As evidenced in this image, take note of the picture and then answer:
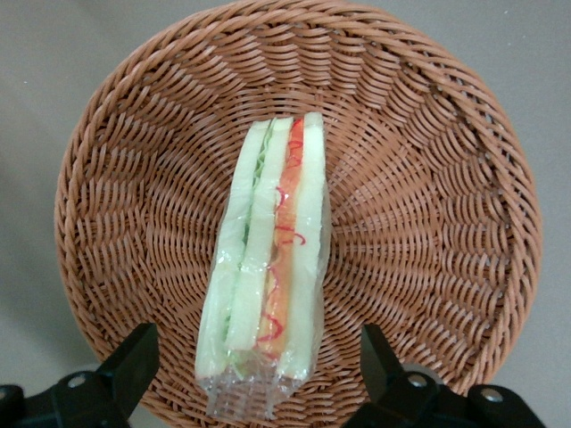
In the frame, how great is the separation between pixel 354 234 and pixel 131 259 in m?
0.167

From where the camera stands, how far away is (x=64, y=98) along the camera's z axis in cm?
26.0

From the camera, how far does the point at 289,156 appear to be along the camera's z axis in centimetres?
19.1

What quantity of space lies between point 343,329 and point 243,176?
143mm

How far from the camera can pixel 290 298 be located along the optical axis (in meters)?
0.152

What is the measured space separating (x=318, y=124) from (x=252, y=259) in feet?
0.301

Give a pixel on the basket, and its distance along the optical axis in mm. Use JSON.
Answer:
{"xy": [429, 177], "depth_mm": 230}

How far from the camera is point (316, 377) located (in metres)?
0.266

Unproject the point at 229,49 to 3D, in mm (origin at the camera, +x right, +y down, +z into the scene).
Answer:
(-34, -98, 200)

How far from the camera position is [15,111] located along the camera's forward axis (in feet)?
0.876

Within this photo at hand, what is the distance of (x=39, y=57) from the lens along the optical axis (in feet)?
0.839

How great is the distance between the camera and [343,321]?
0.257m

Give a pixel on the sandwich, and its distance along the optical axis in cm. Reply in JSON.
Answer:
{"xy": [268, 267], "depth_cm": 15.8}

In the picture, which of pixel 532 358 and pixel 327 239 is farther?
pixel 532 358

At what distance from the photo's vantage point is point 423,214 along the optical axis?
23.3cm

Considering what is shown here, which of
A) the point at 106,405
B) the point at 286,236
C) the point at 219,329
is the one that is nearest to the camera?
the point at 106,405

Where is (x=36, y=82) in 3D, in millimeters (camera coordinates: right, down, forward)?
(-190, -103, 260)

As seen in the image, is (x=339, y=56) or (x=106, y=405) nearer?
(x=106, y=405)

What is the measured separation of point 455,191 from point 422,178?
0.022m
